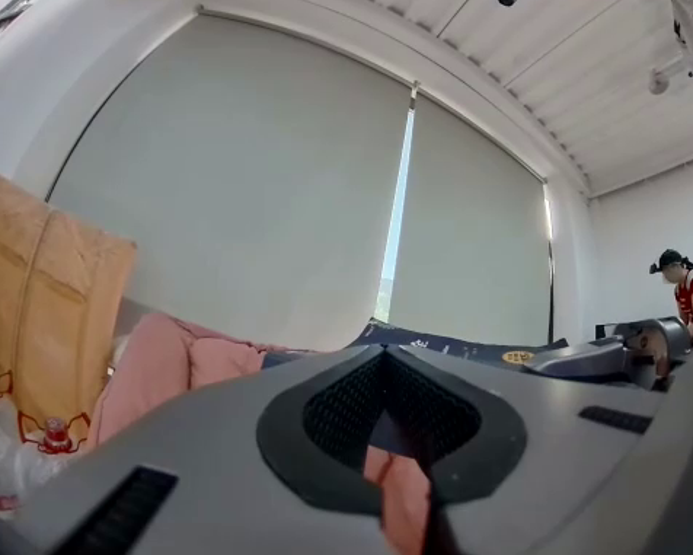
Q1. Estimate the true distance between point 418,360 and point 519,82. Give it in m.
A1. My estimate is 2.210m.

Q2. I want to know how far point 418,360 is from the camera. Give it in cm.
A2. 9.4cm.

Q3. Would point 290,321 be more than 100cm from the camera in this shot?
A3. no

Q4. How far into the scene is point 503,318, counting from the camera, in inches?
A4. The camera is 46.4in from point 503,318.

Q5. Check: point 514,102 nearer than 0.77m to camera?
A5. no

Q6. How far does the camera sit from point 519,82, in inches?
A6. It's 38.4in away.

